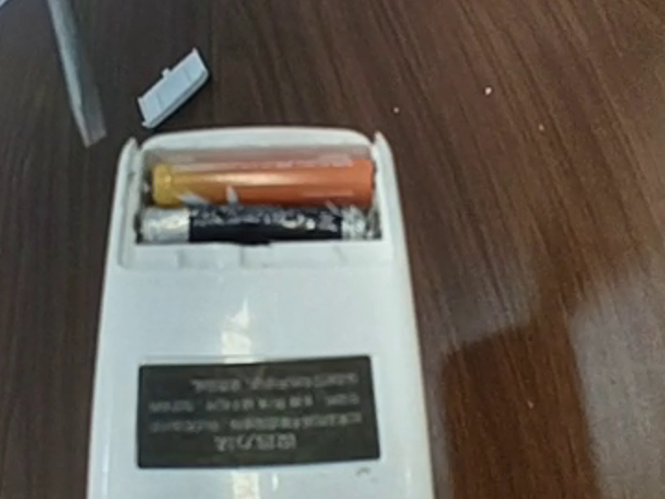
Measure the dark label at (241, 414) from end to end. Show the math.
Physical size: about 3.6 cm
Opposite edges: (137, 419), (374, 408)
Size in the image = sqrt((374 - 137)^2 + (419 - 408)^2) = 237 px
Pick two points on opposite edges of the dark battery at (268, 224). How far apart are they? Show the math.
Physical size: about 4.2 cm
Opposite edges: (139, 224), (367, 224)
Size in the image = 367 - 139 = 228 px
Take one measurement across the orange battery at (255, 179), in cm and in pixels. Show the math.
Physical size: about 4.3 cm
Opposite edges: (152, 179), (373, 181)
Size in the image = sqrt((373 - 152)^2 + (181 - 179)^2) = 221 px
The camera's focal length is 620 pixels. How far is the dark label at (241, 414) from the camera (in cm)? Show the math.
Distance from the camera = focal length * physical size / size in the image = 620 * 3.6 / 237 = 9.4 cm
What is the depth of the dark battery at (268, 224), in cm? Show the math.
Distance from the camera = focal length * physical size / size in the image = 620 * 4.2 / 228 = 11.4 cm
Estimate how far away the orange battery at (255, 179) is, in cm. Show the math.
Distance from the camera = focal length * physical size / size in the image = 620 * 4.3 / 221 = 12.1 cm
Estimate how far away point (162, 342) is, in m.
0.10
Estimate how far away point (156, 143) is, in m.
0.12
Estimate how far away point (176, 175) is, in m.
0.12
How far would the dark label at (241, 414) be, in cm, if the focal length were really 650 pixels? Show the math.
Distance from the camera = focal length * physical size / size in the image = 650 * 3.6 / 237 = 9.9 cm
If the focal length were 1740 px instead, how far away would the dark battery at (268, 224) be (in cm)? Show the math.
Distance from the camera = focal length * physical size / size in the image = 1740 * 4.2 / 228 = 32.1 cm
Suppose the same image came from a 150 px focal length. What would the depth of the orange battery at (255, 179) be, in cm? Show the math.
Distance from the camera = focal length * physical size / size in the image = 150 * 4.3 / 221 = 2.9 cm
